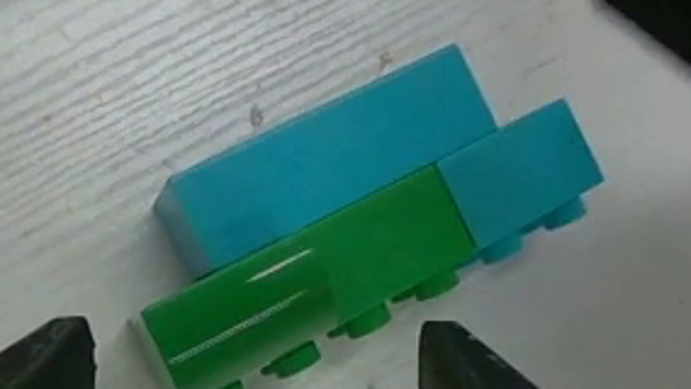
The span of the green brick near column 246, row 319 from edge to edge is 0.019 m.
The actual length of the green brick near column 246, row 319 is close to 0.065 m.
